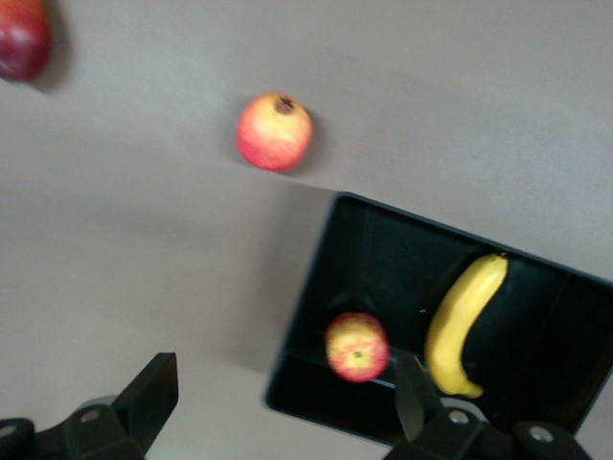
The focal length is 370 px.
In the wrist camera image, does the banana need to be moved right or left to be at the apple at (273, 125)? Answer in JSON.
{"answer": "left"}

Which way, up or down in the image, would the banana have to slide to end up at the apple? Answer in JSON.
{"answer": "up"}

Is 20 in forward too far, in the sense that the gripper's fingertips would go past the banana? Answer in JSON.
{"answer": true}

